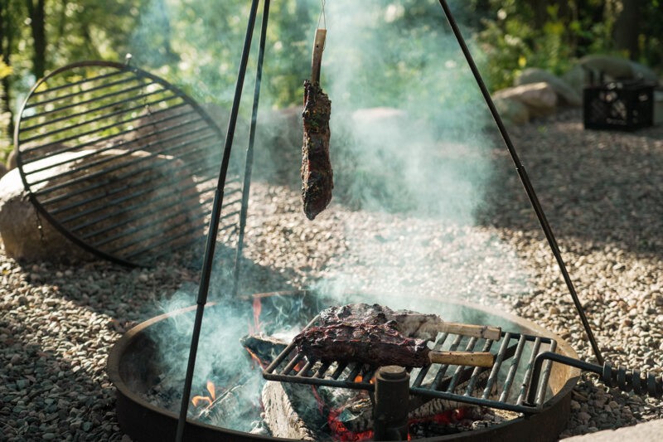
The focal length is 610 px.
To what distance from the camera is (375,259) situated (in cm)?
601

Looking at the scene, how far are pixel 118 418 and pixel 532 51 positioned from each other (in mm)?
15389

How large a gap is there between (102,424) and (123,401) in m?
0.38

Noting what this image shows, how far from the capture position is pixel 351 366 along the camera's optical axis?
302 cm

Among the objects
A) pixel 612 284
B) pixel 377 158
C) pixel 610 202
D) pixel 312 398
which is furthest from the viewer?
pixel 377 158

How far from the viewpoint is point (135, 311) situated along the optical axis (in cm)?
480

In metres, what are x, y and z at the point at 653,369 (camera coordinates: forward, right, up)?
(3.81, 2.00, -0.92)

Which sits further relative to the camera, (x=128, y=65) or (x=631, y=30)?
(x=631, y=30)

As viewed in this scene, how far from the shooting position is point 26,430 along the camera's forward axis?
322 centimetres

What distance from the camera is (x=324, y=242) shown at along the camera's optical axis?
6.45 meters

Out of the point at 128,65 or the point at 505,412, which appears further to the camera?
the point at 128,65

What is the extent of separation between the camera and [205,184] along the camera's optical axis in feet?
26.8

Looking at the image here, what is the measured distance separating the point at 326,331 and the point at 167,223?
3627 millimetres

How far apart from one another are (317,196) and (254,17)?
95 centimetres

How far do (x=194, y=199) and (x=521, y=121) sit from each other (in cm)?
687

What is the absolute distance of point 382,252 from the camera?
6180 mm

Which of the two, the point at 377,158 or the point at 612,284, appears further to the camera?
the point at 377,158

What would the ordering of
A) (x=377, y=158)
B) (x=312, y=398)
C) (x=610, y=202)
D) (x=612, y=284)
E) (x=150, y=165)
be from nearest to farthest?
(x=312, y=398) → (x=612, y=284) → (x=150, y=165) → (x=610, y=202) → (x=377, y=158)

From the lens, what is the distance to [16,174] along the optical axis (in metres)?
5.99

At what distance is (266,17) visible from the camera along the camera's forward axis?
134 inches

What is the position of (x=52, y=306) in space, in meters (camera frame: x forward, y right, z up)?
(4.82, -2.19, -0.67)

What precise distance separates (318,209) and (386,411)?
1.10 metres

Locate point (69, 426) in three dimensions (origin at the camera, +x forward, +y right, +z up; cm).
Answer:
(326, -139, -109)
